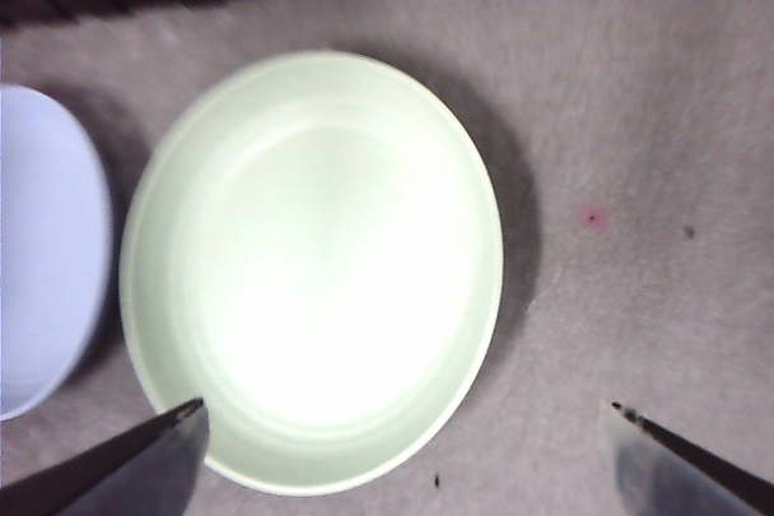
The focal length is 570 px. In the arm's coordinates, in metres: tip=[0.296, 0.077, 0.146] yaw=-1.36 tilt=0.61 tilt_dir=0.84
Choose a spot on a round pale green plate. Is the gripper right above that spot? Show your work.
Round pale green plate: pixel (313, 268)
Spot straight below the gripper: (532, 406)
Offset right in the picture ≈ -0.107 m
Offset up in the picture ≈ 0.064 m
Picture right, in the arm's axes = (cos(yaw), sin(yaw)) = (cos(-1.36), sin(-1.36)) = (0.209, -0.978)
Picture up, in the arm's axes = (-sin(yaw), cos(yaw)) = (0.978, 0.209)
Move = offset right * picture right + offset up * picture up = -0.107 * (0.209, -0.978) + 0.064 * (0.978, 0.209) = (0.040, 0.118) m
Goal = tip + move = (0.296, 0.077) + (0.040, 0.118) = (0.336, 0.195) m
Length of the move = sqrt(0.040^2 + 0.118^2) = 0.125 m
Lined up (within 0.02 m)? 0.125 >= 0.02, so no
